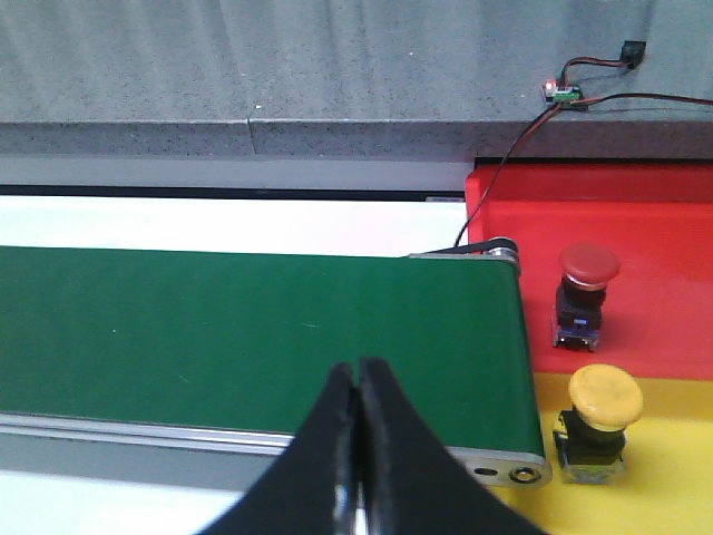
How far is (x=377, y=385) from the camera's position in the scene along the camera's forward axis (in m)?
0.10

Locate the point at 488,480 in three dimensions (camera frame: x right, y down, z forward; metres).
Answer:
(0.072, 0.120, 0.294)

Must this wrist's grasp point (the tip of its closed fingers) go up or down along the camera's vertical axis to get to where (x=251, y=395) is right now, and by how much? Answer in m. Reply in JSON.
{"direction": "down", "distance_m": 0.050}

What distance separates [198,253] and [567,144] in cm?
34.0

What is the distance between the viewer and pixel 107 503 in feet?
1.15

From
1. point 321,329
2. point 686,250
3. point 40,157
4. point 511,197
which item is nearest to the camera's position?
point 321,329

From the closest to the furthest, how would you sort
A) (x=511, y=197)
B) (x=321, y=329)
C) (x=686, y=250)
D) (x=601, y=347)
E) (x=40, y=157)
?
1. (x=321, y=329)
2. (x=601, y=347)
3. (x=686, y=250)
4. (x=511, y=197)
5. (x=40, y=157)

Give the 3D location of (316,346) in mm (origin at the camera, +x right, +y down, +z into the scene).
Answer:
(-23, 58, 346)

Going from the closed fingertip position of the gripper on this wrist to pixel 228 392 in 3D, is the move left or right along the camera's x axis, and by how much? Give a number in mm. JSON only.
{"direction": "left", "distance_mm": 76}

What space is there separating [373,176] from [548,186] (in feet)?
0.57

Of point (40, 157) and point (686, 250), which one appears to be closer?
point (686, 250)

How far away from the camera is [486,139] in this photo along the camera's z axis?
1.684 ft

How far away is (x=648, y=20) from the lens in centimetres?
66.4

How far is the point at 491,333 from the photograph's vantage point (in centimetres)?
34.3

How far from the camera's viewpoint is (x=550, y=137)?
1.646 feet

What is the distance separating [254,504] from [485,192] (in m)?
0.49

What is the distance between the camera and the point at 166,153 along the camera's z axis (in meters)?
0.57

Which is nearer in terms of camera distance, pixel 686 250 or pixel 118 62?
pixel 686 250

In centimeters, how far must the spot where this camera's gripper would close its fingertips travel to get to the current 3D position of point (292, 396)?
21.1

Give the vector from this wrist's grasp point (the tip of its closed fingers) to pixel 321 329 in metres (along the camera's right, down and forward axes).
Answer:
(-0.024, 0.017, 0.240)

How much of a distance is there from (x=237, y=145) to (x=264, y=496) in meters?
0.51

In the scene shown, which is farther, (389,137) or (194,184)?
(194,184)

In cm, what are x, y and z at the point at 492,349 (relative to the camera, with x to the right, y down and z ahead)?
(8.5, 5.8, 33.4)

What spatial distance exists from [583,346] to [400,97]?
0.961 ft

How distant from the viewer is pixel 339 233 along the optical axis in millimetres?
543

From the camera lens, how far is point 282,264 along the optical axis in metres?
0.41

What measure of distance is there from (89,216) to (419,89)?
376 millimetres
